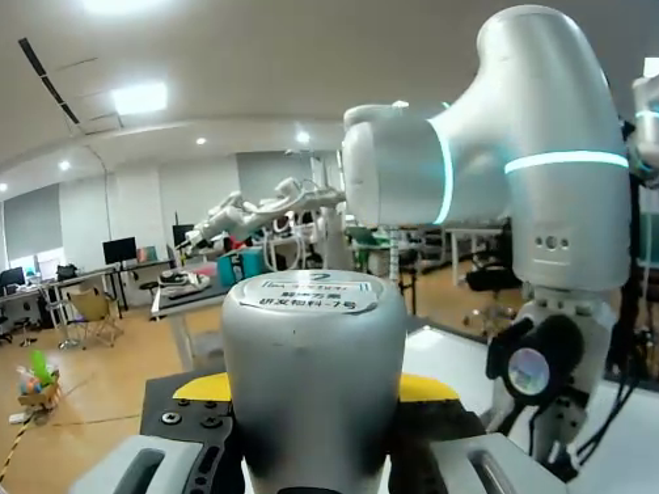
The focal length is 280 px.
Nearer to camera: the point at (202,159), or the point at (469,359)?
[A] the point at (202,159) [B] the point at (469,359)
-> [B]
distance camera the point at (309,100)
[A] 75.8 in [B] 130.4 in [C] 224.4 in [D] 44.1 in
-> [B]
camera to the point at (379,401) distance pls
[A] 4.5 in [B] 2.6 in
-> [B]
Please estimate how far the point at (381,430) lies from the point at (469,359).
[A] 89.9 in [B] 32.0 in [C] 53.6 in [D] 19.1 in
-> [D]
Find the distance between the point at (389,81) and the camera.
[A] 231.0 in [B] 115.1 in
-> [B]
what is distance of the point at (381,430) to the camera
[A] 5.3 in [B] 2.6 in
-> [B]
